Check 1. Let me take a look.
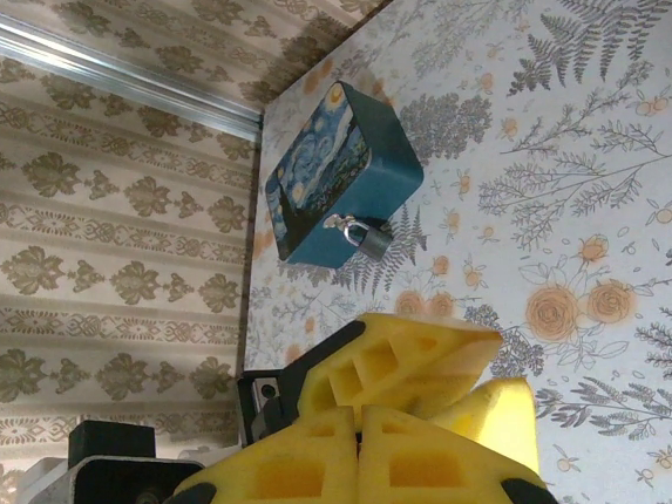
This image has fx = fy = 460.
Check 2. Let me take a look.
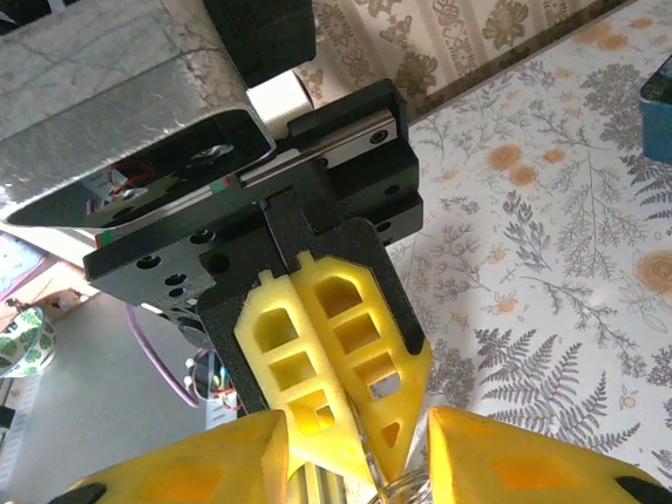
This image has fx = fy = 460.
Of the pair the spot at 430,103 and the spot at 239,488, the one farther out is the spot at 430,103.
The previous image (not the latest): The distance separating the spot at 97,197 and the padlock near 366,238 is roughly 46.4 centimeters.
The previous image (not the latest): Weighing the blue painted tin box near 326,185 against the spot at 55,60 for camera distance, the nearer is the blue painted tin box near 326,185.
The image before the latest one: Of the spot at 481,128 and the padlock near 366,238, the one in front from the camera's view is the spot at 481,128.
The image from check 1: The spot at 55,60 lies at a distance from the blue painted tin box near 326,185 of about 51.1 centimeters.
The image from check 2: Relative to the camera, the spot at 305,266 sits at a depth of 11.9 centimeters.
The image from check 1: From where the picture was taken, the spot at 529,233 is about 35.6 centimeters away.
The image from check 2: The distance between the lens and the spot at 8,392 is 76.0 centimeters.
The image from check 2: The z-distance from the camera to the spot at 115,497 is 6.1 centimeters.
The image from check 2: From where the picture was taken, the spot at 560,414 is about 34.8 centimeters away.
